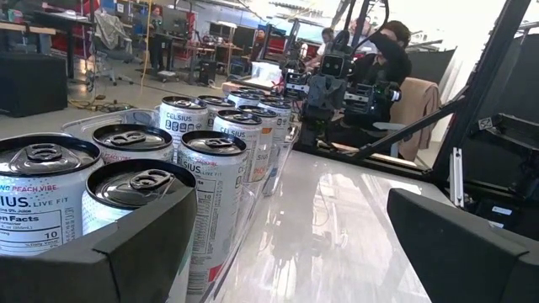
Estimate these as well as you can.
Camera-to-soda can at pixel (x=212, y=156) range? 20.7 centimeters.
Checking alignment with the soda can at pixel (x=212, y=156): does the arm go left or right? Left.
